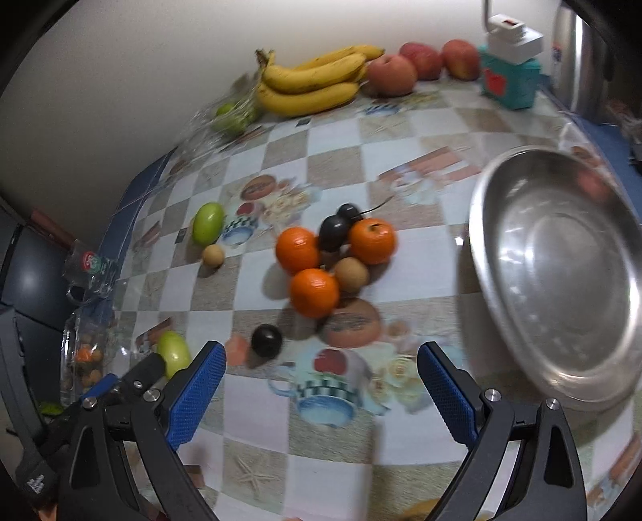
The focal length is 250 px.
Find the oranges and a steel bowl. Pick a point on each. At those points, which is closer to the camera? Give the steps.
Oranges: pixel (317, 261), depth ≈ 19.2 cm
Steel bowl: pixel (502, 241), depth ≈ 15.8 cm
Depths: 15.8 < 19.2
Answer: steel bowl
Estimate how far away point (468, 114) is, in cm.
21.8
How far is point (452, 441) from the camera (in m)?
0.12
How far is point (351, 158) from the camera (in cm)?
24.7
